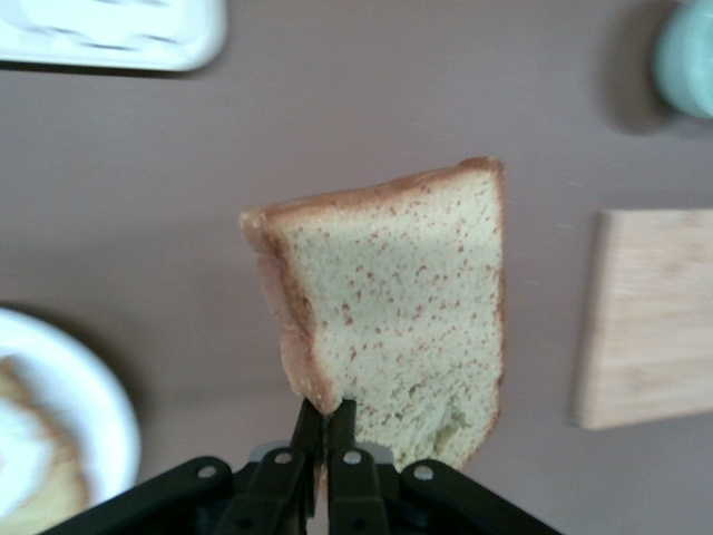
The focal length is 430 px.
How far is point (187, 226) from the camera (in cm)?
33.0
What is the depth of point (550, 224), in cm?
41.4
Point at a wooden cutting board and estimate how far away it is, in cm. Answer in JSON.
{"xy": [647, 359], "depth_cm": 46.7}
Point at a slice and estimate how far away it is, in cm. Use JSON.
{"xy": [382, 275], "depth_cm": 15.6}
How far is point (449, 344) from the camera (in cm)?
17.2
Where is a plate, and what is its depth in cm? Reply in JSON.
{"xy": [72, 385], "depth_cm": 31.0}
